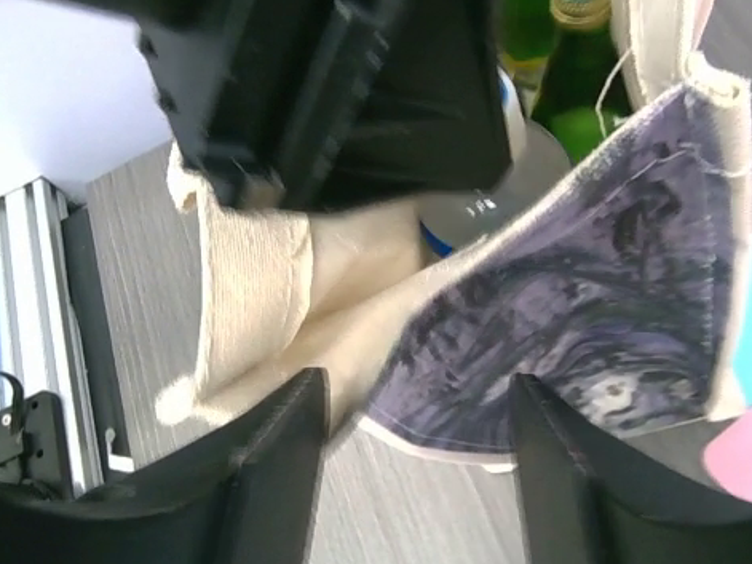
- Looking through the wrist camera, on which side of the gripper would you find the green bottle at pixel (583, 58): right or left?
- Right
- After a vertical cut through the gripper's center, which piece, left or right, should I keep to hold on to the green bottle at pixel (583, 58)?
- Right
